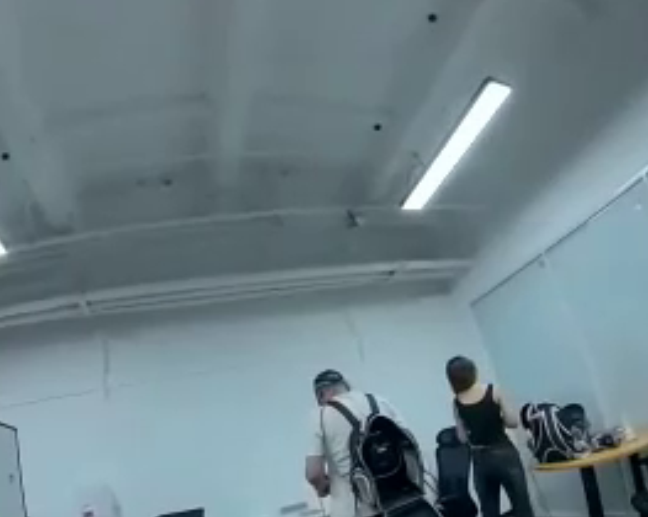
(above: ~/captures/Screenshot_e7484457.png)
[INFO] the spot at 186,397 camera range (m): 2.89
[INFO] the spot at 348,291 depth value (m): 3.96
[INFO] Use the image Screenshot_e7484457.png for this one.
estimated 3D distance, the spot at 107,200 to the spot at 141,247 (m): 0.60
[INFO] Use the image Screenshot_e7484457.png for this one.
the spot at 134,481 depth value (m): 2.36
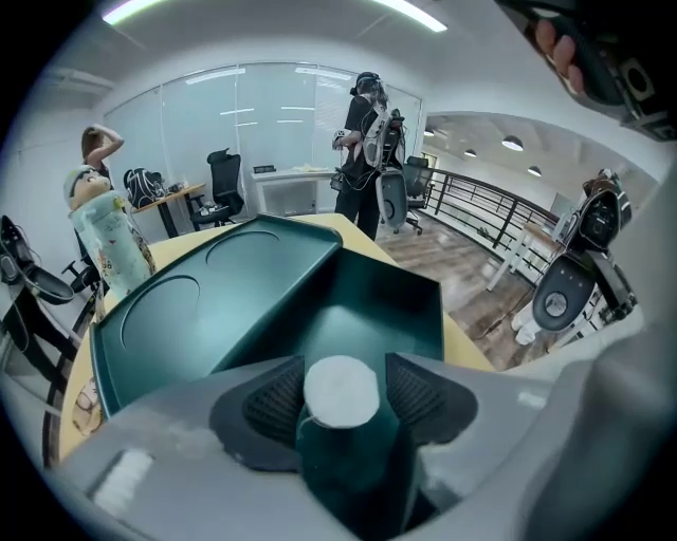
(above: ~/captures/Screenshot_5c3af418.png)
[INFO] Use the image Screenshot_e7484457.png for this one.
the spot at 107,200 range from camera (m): 3.11
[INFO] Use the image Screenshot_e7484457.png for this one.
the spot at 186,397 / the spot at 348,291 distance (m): 1.98
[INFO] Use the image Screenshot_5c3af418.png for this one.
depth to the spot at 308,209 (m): 2.60
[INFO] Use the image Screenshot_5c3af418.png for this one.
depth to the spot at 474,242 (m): 2.18
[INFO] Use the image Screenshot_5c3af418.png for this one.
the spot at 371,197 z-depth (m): 1.17
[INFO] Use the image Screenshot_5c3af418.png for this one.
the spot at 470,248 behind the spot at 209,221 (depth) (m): 0.65
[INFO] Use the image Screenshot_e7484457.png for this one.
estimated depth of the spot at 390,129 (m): 3.43
